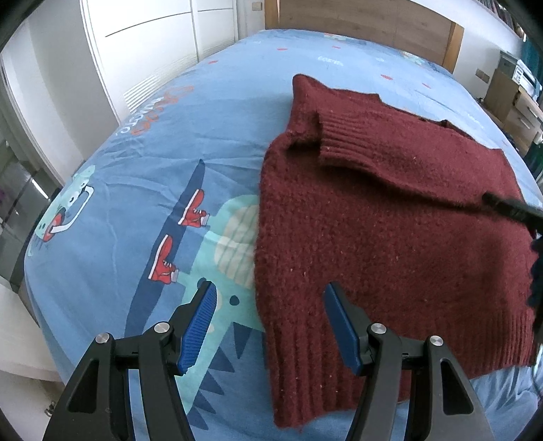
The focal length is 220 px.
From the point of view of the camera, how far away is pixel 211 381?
133 millimetres

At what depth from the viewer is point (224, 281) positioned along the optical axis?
0.585 feet

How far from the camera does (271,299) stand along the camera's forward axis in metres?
0.148

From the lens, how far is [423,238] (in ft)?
0.576

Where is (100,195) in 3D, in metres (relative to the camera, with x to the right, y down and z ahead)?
(-0.258, -0.041, 0.250)

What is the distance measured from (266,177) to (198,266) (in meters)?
0.107

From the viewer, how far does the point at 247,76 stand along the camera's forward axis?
441 mm

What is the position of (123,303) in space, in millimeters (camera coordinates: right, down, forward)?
(-147, 81, 166)

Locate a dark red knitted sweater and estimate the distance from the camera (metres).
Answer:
(391,220), 0.188 metres

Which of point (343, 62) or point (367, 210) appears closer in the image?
point (367, 210)

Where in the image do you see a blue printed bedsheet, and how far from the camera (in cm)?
(145,160), 27.6 cm

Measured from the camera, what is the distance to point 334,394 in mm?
118

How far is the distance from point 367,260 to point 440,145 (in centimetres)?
23.6

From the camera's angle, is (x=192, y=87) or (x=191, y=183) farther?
(x=192, y=87)

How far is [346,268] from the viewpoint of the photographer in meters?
0.171

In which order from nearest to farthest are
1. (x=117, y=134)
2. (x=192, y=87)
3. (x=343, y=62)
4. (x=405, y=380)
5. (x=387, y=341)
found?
(x=387, y=341), (x=405, y=380), (x=117, y=134), (x=192, y=87), (x=343, y=62)

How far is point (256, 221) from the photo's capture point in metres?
0.207

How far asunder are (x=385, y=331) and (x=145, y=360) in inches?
3.45

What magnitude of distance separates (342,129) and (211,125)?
19.8 centimetres
